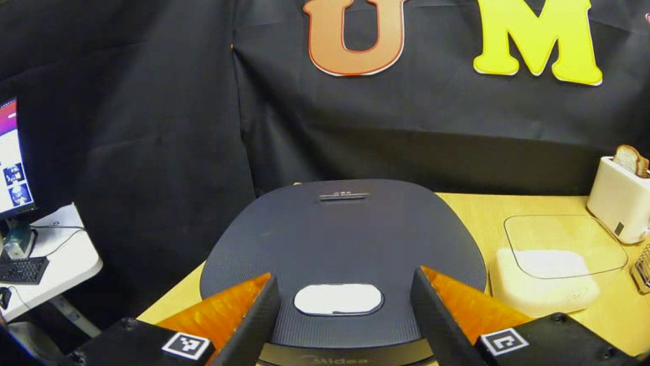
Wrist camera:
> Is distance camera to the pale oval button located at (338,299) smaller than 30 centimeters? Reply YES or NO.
YES
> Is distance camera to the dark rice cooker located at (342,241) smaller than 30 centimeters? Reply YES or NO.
YES
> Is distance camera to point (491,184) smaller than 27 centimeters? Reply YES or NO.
NO
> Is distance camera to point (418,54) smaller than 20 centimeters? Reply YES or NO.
NO
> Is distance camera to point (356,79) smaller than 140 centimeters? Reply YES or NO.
YES
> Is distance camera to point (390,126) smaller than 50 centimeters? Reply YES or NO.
NO
